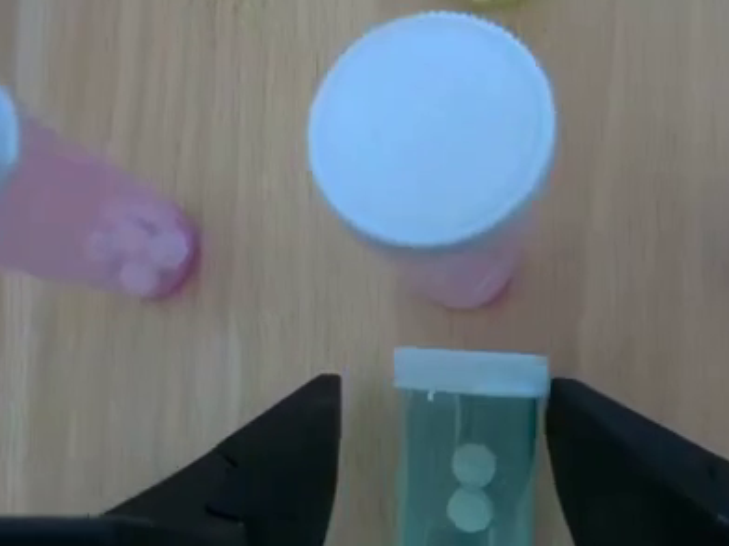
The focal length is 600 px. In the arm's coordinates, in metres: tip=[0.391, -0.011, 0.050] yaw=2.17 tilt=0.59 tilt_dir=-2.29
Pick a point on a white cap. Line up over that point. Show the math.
White cap: pixel (434, 112)
Where the gripper would land: (447, 407)
Gap right in the image: about 0.003 m
Gap up in the image: about 0.028 m
Image right, in the arm's axes = (cos(yaw), sin(yaw)) = (cos(2.17), sin(2.17)) = (-0.564, 0.826)
Image up, in the arm's axes = (-sin(yaw), cos(yaw)) = (-0.826, -0.564)
Move = gap right * image right + gap up * image up = 0.003 * (-0.564, 0.826) + 0.028 * (-0.826, -0.564) = (-0.025, -0.013) m
Target = tip + move = (0.391, -0.011) + (-0.025, -0.013) = (0.366, -0.024) m
Distance to move = sqrt((-0.025)^2 + (-0.013)^2) = 0.028 m
Already lined up (within 0.02 m)? 0.028 >= 0.02, so no
